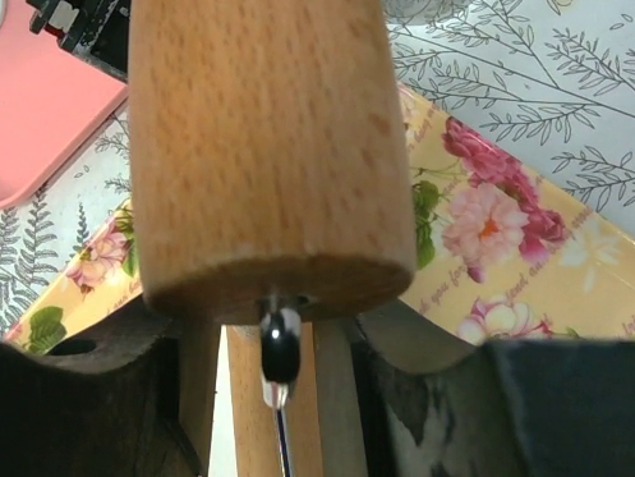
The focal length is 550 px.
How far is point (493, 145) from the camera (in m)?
0.218
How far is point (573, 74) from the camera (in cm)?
22.5
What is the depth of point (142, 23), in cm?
7.8
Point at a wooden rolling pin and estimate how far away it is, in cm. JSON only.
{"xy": [270, 160], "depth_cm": 6.5}
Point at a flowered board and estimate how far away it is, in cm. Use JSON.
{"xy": [533, 271], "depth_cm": 20.4}
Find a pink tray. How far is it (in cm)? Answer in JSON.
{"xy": [10, 109], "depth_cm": 31.9}
